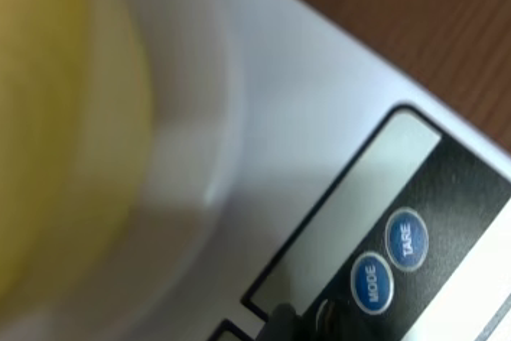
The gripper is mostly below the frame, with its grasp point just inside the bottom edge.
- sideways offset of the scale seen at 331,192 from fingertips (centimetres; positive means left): -0.4
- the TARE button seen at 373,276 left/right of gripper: right
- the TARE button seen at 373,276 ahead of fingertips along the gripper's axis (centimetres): 2.5
